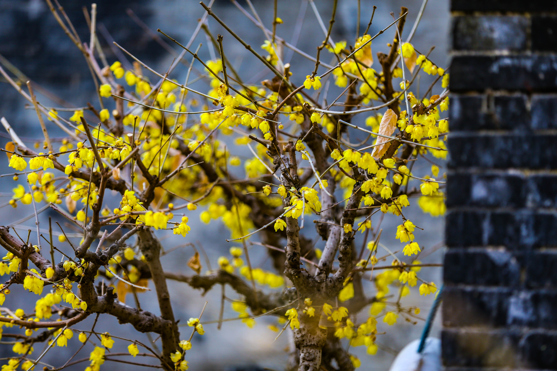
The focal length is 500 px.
Q: Work out how far the dark gray brick near x=486, y=190 is from the camera's viewpoint.
A: Close to 75.9 cm.
